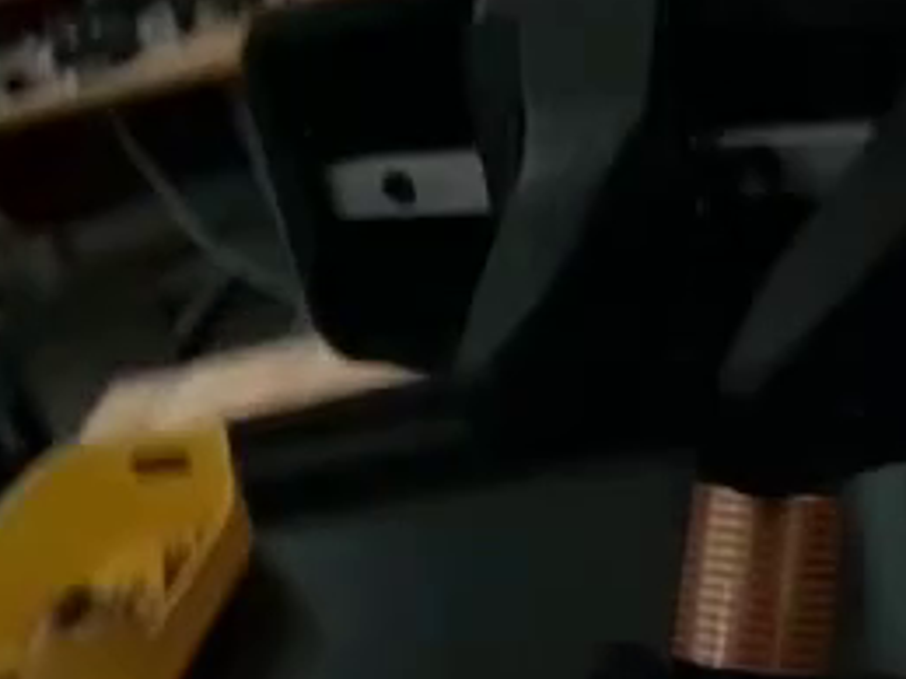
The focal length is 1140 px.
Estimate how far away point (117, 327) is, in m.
3.167
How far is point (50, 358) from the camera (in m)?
3.122
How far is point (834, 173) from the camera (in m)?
0.152
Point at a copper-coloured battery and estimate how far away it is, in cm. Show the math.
Position in the image: (757, 596)
Endpoints: (683, 574), (832, 588)
Apparent size = √((832 − 683)² + (588 − 574)²) = 150 px
True size ≈ 1.4 cm
Distance from the camera = focal length × true size ÷ apparent size = 1140 × 1.4 ÷ 150 = 10.6 cm
